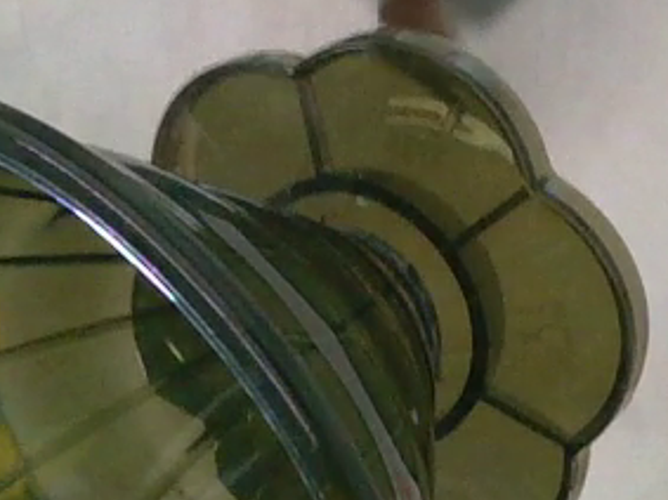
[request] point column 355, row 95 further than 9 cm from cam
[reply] Yep.
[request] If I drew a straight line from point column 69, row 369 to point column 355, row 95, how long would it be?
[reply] 6.3 cm.
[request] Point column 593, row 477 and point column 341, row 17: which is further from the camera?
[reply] Point column 341, row 17.
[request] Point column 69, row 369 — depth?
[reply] 15.2 cm.
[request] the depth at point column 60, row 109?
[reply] 52.1 cm.
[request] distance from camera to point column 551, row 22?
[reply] 39.0 cm.
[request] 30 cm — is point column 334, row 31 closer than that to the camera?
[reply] Nope.
